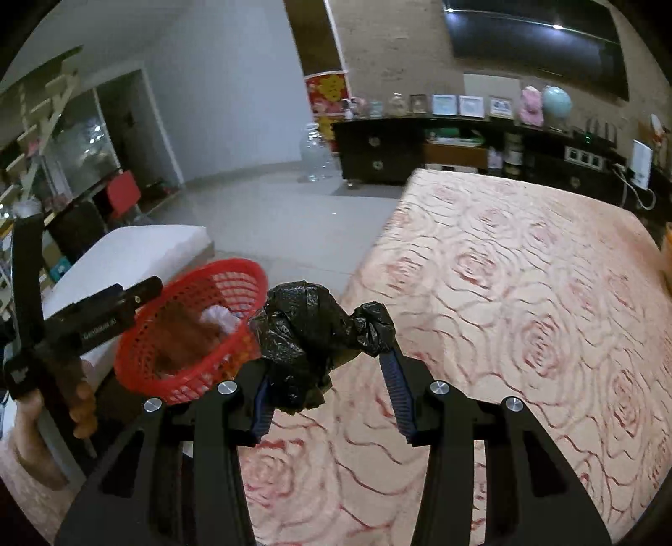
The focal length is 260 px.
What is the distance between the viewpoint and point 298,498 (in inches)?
5.81

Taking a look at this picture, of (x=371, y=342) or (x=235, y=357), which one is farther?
(x=235, y=357)

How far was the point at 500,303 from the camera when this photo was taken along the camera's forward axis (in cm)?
25.2

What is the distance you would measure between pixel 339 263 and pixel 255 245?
52.9 cm

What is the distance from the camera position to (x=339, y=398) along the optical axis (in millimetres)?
216

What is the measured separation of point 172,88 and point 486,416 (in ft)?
11.815

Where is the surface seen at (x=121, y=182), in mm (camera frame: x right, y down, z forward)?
(-1877, -833, 1605)

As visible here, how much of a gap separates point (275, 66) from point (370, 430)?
2326 mm

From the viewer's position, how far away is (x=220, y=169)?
2.626 meters

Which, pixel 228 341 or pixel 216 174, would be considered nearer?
pixel 228 341

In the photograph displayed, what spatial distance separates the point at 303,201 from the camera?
1.599 metres

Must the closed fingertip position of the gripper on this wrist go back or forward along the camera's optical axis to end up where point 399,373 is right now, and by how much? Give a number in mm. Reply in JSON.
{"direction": "back", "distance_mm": 43}

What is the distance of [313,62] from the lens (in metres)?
1.408

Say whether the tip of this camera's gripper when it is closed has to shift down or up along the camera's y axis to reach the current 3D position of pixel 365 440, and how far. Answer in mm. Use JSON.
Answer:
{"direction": "down", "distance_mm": 97}

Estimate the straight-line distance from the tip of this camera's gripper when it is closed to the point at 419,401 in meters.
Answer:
0.063

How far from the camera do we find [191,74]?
1.822 metres

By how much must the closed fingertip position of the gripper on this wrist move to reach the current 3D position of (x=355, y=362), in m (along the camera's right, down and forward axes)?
(0.020, 0.046, 0.112)

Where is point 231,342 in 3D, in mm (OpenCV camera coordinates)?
(-82, 52, 191)

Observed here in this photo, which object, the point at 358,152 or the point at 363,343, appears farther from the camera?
the point at 358,152

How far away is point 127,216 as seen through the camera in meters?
2.021

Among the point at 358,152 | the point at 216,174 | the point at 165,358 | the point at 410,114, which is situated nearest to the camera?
the point at 165,358

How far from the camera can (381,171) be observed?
1.392 m

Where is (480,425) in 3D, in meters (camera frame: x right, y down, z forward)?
(0.045, 0.045, 0.060)

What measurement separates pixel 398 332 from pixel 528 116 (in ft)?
4.396

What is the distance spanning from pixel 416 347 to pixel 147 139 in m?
4.414

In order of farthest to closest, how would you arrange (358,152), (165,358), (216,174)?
(216,174)
(358,152)
(165,358)

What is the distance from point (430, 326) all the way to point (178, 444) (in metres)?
0.246
